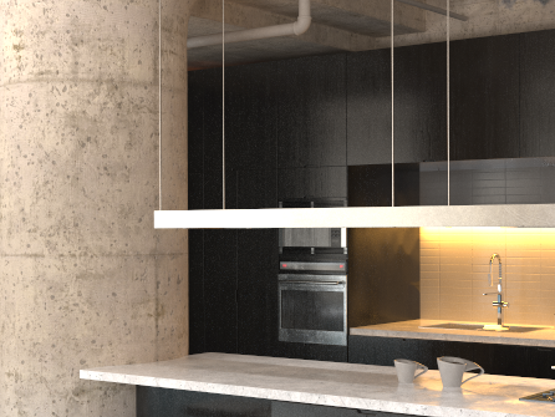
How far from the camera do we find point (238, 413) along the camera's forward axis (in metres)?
5.70

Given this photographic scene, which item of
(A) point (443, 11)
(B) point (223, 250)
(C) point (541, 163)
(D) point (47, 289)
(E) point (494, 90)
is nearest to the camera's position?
(D) point (47, 289)

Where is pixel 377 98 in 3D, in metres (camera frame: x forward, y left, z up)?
(8.11, -0.74, 0.81)

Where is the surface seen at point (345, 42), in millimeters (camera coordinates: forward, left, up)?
(9047, -558, 1352)

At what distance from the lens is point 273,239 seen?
873 cm

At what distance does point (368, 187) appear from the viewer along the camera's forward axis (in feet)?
27.9

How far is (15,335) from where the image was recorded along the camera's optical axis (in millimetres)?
6253

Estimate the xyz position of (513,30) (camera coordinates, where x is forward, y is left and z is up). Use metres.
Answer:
(8.53, -1.84, 1.39)

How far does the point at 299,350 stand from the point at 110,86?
124 inches

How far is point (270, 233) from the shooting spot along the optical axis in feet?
28.7

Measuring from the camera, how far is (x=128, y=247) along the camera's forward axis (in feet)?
20.3

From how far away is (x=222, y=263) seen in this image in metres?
9.08

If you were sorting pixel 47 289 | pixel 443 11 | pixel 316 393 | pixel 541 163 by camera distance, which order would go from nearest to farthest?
pixel 316 393 < pixel 47 289 < pixel 541 163 < pixel 443 11

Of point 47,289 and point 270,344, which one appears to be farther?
point 270,344

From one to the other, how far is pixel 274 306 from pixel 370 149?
1.51 m

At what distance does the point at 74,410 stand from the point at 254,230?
3048 mm

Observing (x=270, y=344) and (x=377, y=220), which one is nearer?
(x=377, y=220)

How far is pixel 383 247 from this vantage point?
864 cm

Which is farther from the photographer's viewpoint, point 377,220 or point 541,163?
point 541,163

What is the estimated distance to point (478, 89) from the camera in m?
7.56

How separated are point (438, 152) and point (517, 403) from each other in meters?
3.43

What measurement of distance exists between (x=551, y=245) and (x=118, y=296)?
3.64 m

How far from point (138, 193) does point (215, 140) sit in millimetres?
2969
